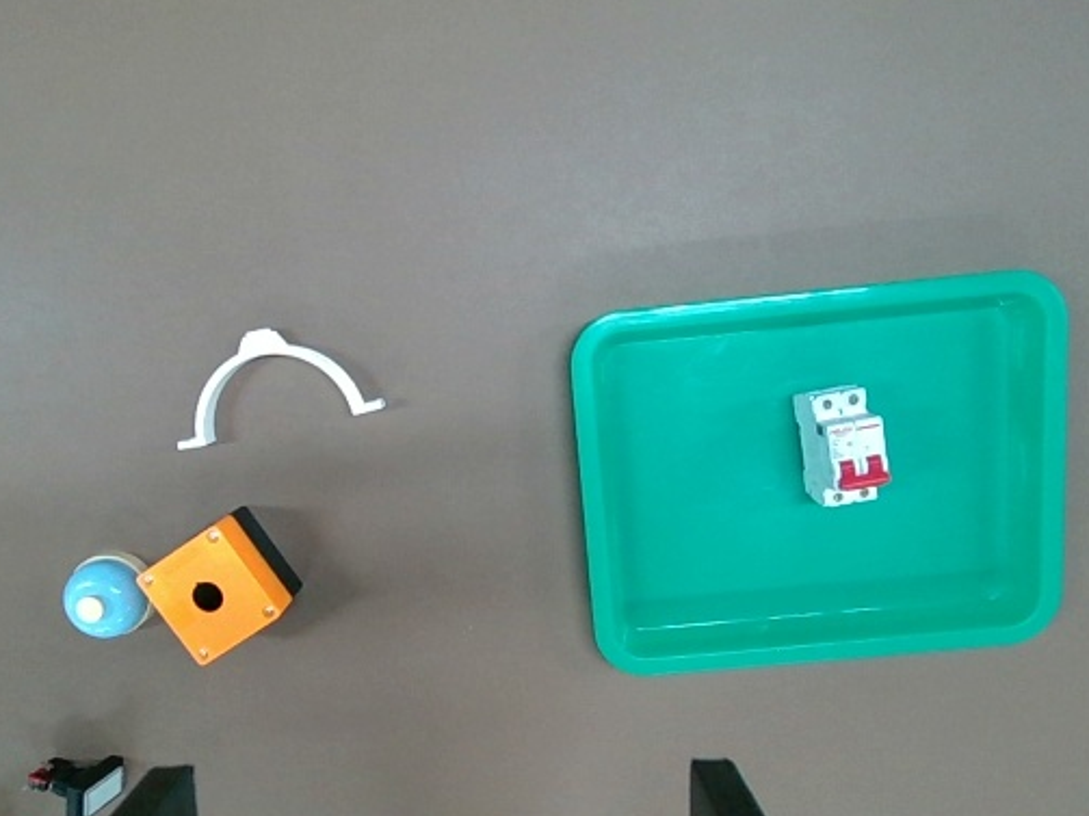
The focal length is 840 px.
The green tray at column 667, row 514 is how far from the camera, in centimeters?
61.3
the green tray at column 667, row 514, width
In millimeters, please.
333
